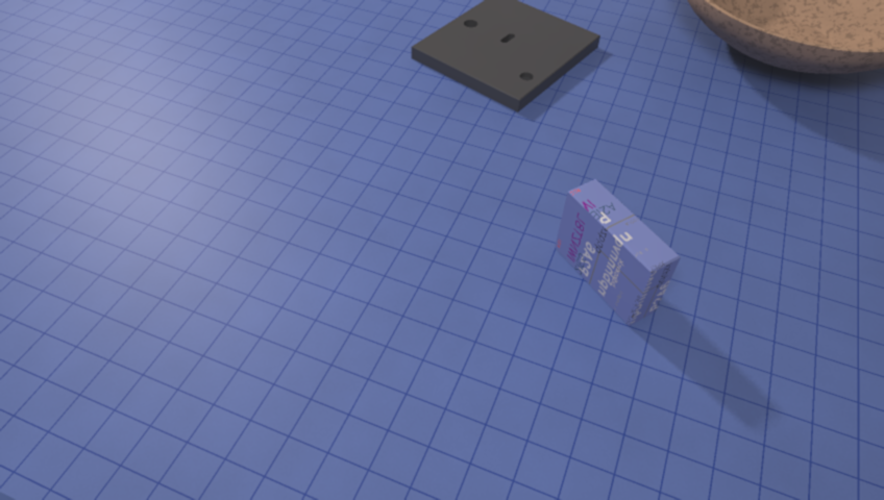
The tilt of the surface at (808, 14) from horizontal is 28 deg.
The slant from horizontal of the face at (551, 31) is 0 deg.
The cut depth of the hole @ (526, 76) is 0.3 centimetres.
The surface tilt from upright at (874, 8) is 54 deg.
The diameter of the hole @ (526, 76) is 0.8 centimetres.
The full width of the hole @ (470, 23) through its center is 0.9 centimetres.
